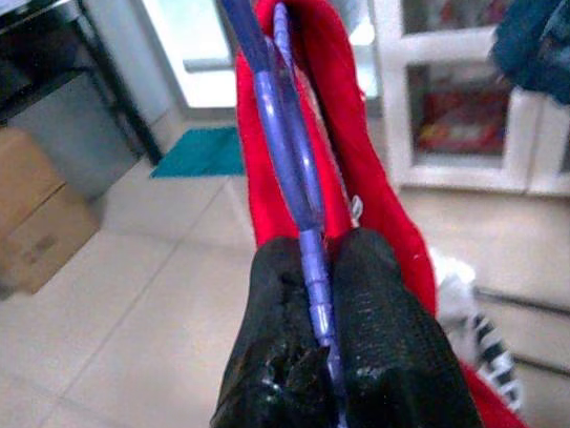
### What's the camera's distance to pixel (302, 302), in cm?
7.1 centimeters.

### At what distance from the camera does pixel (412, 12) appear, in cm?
92.7 centimeters.

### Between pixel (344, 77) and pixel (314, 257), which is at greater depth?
Pixel (344, 77).

